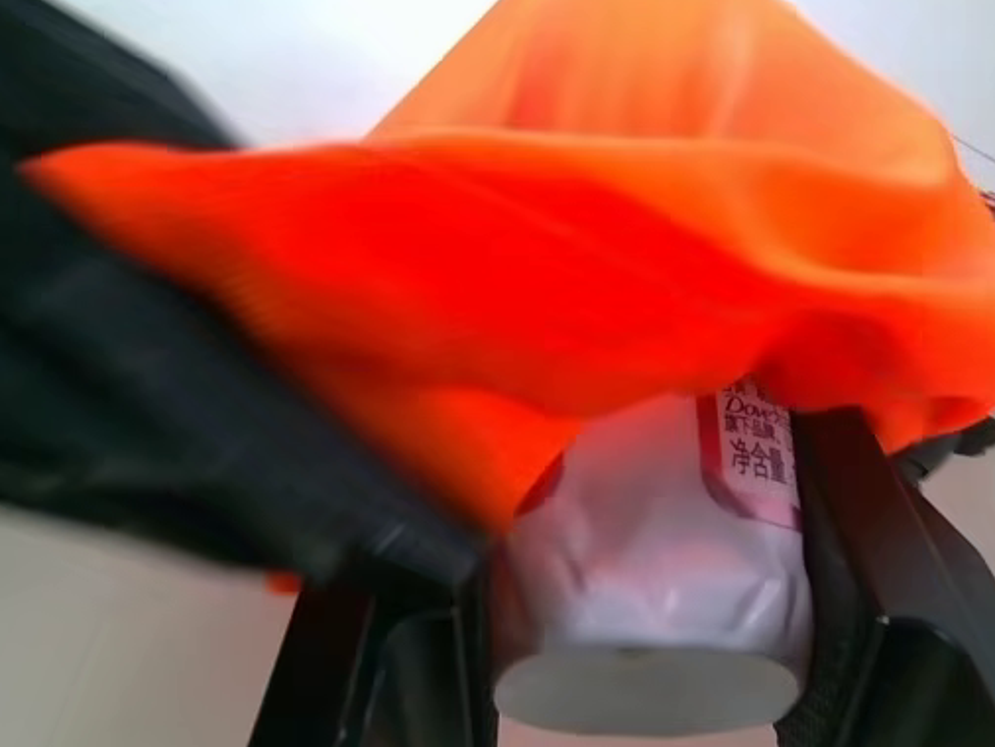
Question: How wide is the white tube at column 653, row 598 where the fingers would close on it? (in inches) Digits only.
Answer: 1.0

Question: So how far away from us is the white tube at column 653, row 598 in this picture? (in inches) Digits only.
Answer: 2.4

